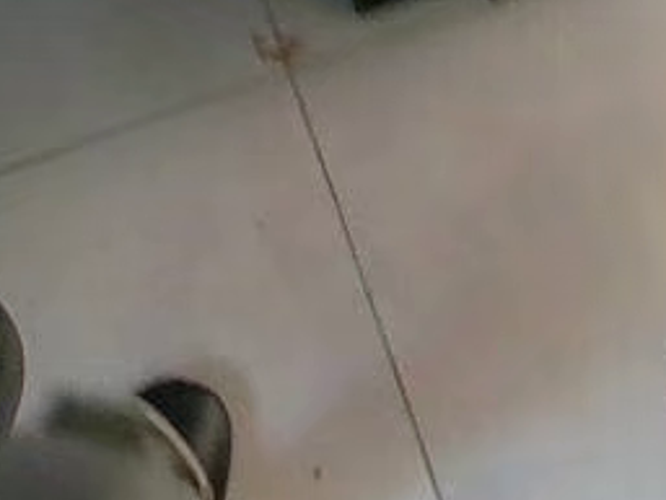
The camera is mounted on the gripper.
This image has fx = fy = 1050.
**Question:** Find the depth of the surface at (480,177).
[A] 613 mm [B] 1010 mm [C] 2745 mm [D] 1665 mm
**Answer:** A

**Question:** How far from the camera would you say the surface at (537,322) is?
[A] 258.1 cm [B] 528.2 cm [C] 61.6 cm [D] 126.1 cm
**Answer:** C

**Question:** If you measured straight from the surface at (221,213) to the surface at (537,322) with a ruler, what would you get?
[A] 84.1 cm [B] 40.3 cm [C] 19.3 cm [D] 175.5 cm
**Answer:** C

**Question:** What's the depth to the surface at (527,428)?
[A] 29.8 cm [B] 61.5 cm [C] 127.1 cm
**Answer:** B

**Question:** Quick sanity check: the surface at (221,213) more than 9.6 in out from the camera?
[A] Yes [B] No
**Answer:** A

